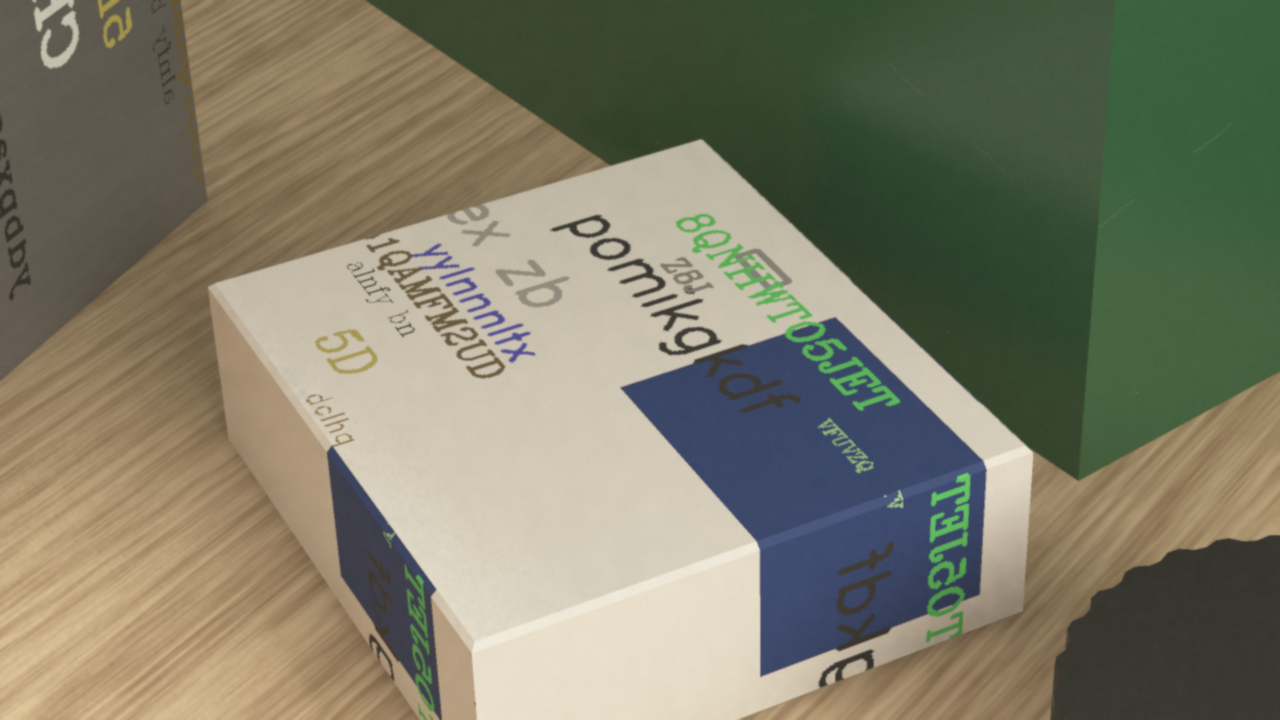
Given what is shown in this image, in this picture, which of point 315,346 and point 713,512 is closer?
point 713,512

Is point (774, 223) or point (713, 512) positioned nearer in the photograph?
point (713, 512)

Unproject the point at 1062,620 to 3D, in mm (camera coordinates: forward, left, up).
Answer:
(369, -54, -33)

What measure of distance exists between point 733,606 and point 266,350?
0.243ft

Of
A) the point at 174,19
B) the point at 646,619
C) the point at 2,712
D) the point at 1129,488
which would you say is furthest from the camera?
the point at 174,19

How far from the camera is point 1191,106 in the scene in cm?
36.9

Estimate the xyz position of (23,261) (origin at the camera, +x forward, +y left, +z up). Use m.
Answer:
(0.415, 0.088, 0.014)

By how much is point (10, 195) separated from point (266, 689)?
89 millimetres

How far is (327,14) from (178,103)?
70 mm

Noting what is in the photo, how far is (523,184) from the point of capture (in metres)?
0.458

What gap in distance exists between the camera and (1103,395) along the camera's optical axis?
0.387 metres

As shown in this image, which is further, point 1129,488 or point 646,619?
point 1129,488

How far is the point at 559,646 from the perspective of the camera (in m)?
0.334

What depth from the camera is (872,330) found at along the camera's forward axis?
0.376 metres

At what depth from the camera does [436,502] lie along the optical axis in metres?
0.349

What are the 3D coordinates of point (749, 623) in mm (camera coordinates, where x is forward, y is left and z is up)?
(347, -13, -32)

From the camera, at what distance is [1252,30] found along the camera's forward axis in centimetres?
37.0

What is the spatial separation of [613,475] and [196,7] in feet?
0.621

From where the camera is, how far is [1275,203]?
0.391 m

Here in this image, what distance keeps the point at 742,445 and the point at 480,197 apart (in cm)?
11.2

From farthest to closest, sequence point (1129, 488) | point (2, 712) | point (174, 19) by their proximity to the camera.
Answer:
point (174, 19) → point (1129, 488) → point (2, 712)

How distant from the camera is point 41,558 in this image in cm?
38.5

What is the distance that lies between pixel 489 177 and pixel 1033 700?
0.144 metres
